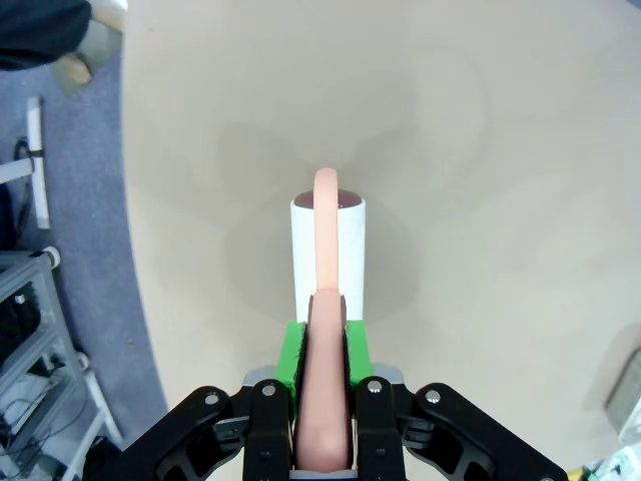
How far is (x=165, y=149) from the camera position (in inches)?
9.10

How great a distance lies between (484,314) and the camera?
0.280 meters

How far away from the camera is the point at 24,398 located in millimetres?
1273

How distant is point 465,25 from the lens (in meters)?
0.206

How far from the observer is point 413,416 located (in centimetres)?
10.8

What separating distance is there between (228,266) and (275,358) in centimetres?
8.7

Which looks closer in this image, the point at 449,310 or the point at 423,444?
the point at 423,444

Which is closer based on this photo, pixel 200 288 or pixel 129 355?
pixel 200 288

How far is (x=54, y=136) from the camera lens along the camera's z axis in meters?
1.122

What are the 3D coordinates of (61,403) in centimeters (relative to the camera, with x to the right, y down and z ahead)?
(-112.4, 68.5, 119.7)

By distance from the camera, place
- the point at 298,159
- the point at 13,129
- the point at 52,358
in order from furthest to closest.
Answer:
the point at 52,358 > the point at 13,129 > the point at 298,159

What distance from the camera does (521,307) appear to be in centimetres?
27.9

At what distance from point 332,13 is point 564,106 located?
18.9 centimetres

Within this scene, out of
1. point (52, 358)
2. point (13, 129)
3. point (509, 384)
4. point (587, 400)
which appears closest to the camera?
point (509, 384)

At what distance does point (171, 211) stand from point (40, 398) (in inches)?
70.89

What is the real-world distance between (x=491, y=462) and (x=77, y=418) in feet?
6.389

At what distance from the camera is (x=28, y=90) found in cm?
104.7

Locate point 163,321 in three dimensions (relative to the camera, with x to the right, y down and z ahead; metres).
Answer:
(-0.127, 0.061, 0.274)

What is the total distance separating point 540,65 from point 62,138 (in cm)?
150.8

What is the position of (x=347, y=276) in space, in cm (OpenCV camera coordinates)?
(1.6, 1.7, 20.6)

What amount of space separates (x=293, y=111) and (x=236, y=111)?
3.8 cm

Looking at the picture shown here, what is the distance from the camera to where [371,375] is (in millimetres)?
125

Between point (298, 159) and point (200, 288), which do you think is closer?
point (298, 159)
